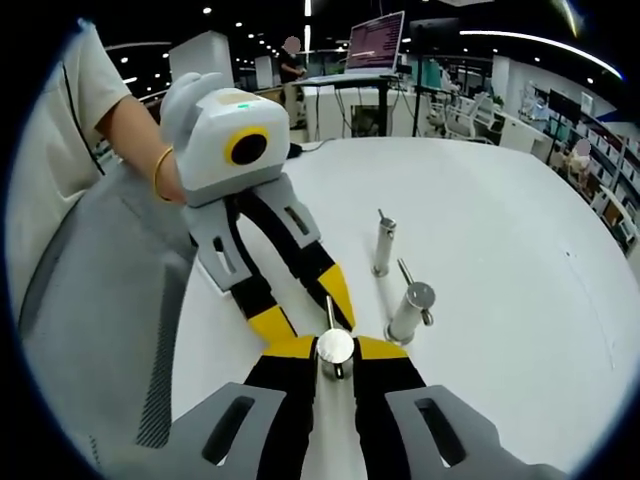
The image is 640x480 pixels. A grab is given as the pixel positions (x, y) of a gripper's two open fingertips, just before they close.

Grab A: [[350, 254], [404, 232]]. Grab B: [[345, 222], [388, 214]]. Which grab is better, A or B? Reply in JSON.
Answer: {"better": "A", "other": "misses"}

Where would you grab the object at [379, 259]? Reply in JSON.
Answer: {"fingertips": [[362, 248], [394, 237]]}

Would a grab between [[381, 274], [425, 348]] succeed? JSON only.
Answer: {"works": true}

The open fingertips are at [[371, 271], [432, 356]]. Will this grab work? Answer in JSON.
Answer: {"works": true}

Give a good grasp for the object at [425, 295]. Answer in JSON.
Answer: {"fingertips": [[371, 317], [443, 321]]}

